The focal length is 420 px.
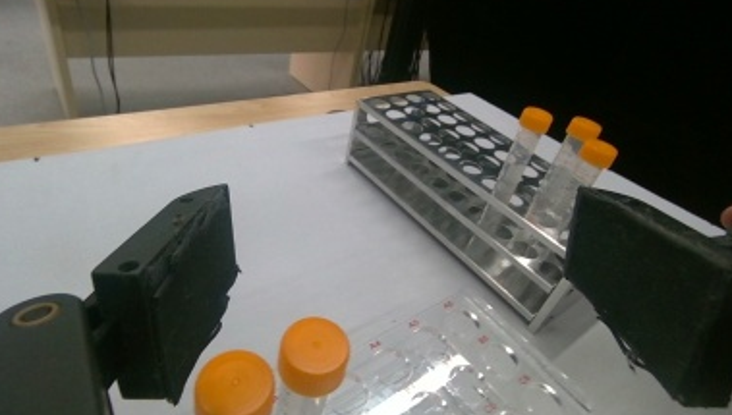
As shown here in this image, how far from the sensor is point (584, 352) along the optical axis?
302mm

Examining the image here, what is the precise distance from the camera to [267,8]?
1.561 m

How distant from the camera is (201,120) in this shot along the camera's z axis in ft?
1.616

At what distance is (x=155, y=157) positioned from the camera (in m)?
0.386

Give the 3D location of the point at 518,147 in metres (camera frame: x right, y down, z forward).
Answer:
(0.114, -0.045, 0.315)

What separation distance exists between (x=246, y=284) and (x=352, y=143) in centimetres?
19.3

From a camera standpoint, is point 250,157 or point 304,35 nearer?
point 250,157

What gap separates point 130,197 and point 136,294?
31.5 cm

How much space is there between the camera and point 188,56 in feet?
7.615

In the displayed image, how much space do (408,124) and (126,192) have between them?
0.813 ft

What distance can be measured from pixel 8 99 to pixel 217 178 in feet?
6.288

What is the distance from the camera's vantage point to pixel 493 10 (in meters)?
1.323

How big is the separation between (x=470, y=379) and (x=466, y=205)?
0.171m

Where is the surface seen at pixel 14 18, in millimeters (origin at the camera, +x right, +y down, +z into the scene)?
(-2055, -1107, 2378)

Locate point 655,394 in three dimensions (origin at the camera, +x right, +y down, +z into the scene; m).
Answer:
(0.194, 0.126, 0.285)

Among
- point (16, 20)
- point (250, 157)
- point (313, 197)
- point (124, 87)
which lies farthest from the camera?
point (16, 20)

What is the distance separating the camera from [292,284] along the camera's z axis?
0.980 ft

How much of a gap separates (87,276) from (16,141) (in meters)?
0.223

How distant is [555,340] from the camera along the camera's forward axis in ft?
1.004

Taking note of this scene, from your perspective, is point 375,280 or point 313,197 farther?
point 313,197

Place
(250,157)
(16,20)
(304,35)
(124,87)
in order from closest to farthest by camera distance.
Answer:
(250,157) → (304,35) → (124,87) → (16,20)

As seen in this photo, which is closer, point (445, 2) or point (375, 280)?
point (375, 280)

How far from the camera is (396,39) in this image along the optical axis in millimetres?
1533
